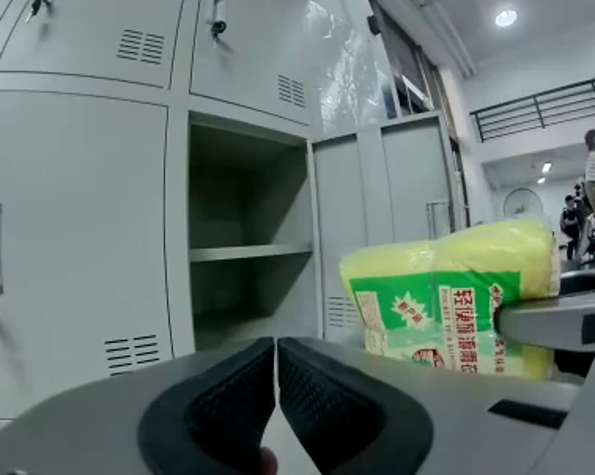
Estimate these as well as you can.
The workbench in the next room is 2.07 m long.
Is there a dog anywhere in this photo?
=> No, there is no dog in view.
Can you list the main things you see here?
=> I can see grey metal cabinets with an open compartment, a yellow and green packet, dark gripper tips, a railing, ceiling lights, a fan and some people in the background.
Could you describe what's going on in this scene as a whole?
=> A gripper with dark tips faces a row of grey metal cabinets, one of which stands open with empty-looking shelves. A yellow and green packet with Chinese writing is held at the right by what looks like another gripper. Behind it is a bright indoor space with an upper railing and people in the distance.
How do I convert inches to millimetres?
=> Multiply the number of inches by 25.4 to get millimetres.
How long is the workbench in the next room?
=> The workbench in the next room is 2.07 m long.
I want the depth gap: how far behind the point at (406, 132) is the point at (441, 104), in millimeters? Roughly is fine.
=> 3971 millimeters.
